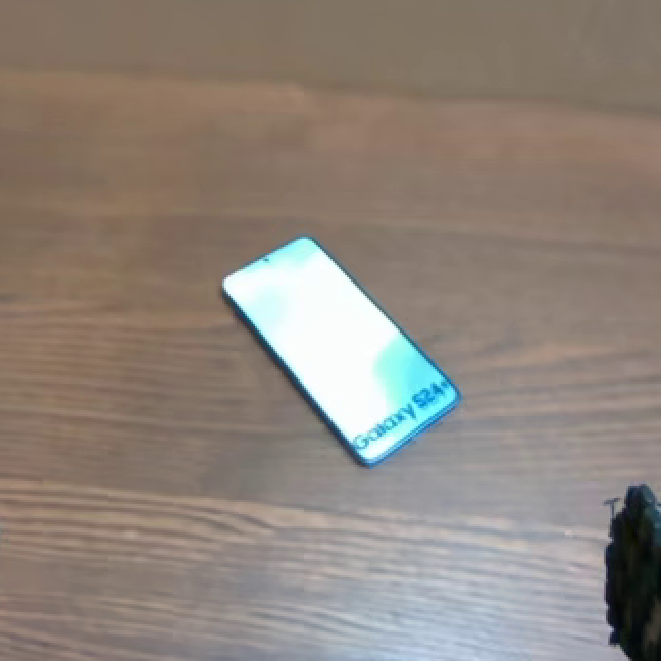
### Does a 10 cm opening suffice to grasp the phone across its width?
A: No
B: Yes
B: Yes

